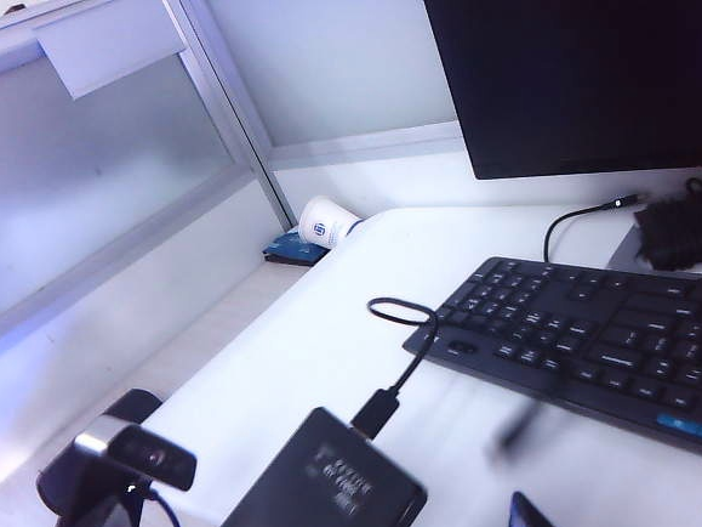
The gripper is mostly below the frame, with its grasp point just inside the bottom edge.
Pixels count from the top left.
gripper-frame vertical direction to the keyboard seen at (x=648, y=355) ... down
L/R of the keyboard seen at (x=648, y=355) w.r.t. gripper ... right
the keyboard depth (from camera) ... 36.3 centimeters
